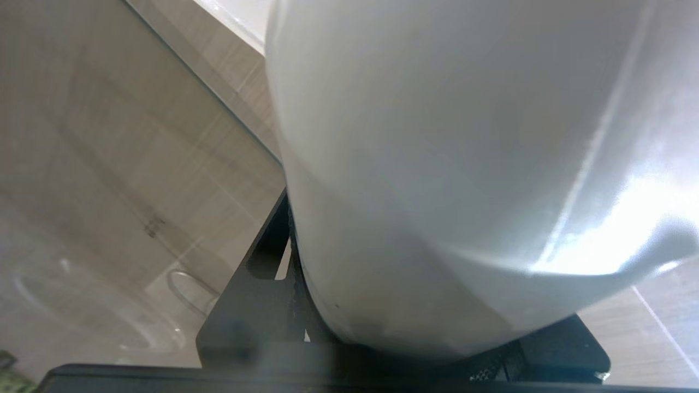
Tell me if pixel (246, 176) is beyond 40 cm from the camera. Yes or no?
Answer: yes
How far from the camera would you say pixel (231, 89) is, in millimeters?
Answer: Pixel (231, 89) sits about 642 mm away.
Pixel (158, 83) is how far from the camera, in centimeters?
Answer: Pixel (158, 83) sits about 64.2 cm away.
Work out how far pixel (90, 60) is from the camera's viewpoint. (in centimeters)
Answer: The depth is 65.8 cm.
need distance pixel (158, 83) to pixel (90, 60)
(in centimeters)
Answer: Close to 14.6 cm.
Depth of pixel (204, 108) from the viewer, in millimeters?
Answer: Around 649 mm.
